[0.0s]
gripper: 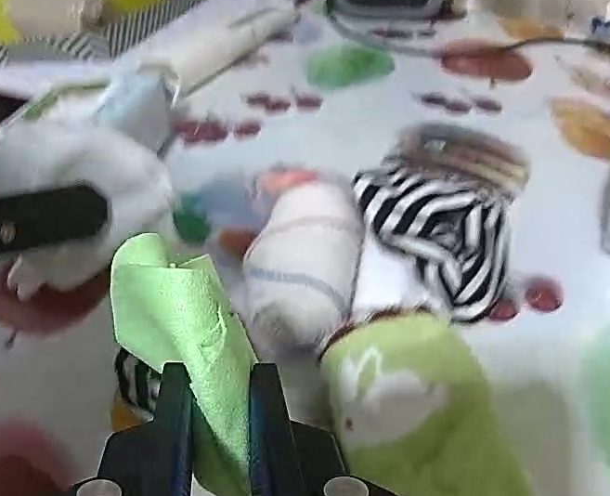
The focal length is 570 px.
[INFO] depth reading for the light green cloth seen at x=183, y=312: 0.12 meters
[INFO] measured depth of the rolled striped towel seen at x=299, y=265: 0.23 meters
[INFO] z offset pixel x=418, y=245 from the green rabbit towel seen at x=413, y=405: 0.05 meters
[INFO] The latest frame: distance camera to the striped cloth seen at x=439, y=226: 0.25 meters
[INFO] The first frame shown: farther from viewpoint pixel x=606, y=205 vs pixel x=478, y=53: Pixel x=478, y=53
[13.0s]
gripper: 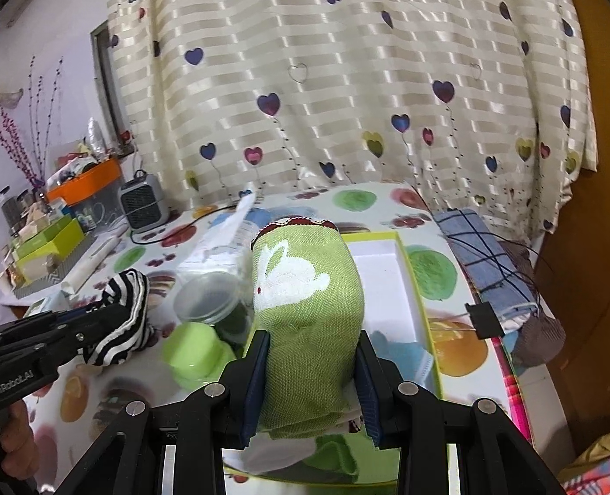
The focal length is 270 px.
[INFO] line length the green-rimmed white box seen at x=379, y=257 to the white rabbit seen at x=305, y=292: 0.24 meters
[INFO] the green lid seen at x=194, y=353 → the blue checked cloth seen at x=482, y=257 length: 0.64 meters
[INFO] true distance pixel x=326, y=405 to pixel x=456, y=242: 0.64 meters
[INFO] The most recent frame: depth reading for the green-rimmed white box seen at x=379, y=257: 0.34 meters
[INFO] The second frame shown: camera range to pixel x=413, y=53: 0.50 meters
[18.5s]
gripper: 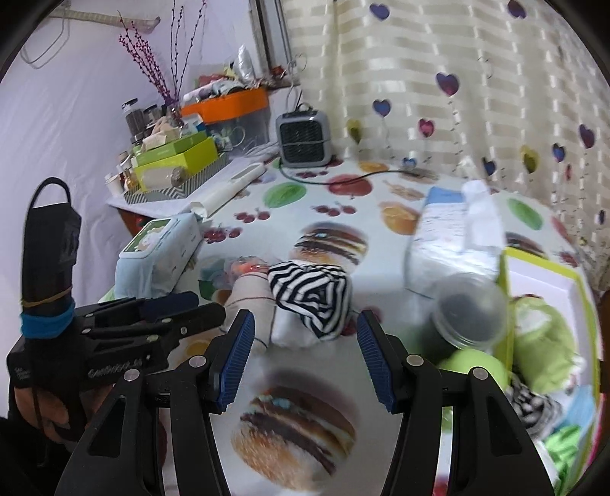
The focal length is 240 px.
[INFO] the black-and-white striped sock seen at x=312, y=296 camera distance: 0.20 meters
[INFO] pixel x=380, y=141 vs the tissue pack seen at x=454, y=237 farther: Pixel x=380, y=141
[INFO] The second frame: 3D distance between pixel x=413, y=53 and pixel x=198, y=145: 0.61 meters
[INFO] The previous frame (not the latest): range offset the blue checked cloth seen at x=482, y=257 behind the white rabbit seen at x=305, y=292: 0.43 meters
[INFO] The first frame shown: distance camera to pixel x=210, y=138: 0.41 meters
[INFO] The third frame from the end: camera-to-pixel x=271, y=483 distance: 0.08 meters
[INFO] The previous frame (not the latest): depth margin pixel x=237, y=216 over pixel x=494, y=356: 0.13 meters
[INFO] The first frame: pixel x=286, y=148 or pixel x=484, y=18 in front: Pixel x=286, y=148
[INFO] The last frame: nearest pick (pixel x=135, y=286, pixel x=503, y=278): Pixel x=503, y=278
